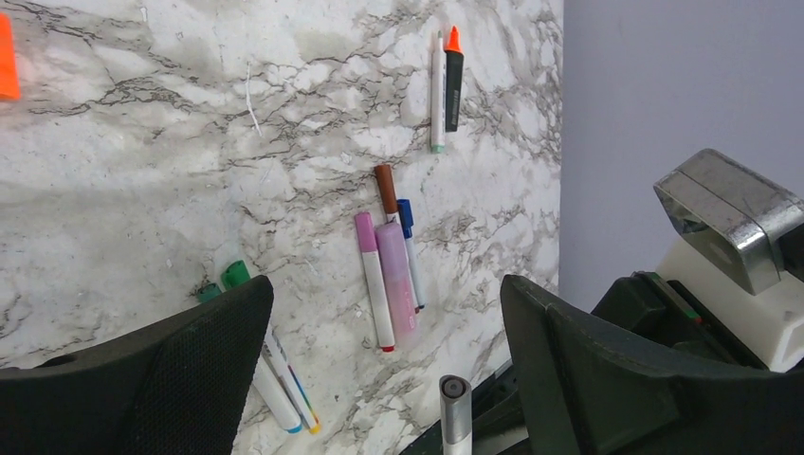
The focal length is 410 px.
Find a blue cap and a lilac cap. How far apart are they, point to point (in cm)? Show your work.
Blue cap: pixel (403, 203), depth ≈ 34.9 cm
Lilac cap: pixel (367, 241), depth ≈ 32.2 cm
Offset in the image plane ≈ 4.2 cm
Depth offset = 34.9 - 32.2 = 2.7 cm
Straight-line distance = √(offset in the image plane² + depth offset²) = √(4.2² + 2.7²) = 5.0 cm
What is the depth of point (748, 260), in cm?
13.3
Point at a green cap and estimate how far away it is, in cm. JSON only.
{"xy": [238, 270], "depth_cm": 23.6}
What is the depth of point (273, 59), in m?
0.256
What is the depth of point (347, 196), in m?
0.313
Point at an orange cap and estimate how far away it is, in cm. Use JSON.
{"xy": [453, 46], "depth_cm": 39.1}
